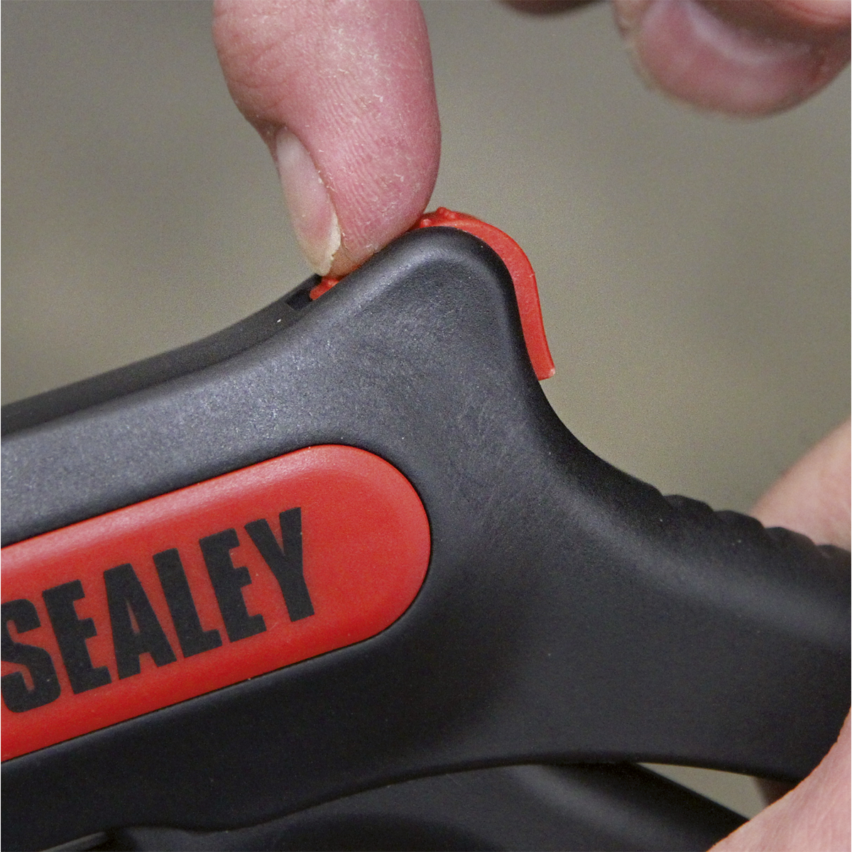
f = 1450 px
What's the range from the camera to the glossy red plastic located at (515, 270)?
approx. 12.8cm
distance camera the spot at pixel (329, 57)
approx. 13.5cm
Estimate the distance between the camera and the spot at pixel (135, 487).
approx. 12.0cm
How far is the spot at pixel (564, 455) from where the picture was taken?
approx. 12.8cm
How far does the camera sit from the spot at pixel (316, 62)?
approx. 13.5cm
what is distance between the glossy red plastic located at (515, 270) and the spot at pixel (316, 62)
approx. 2.8cm
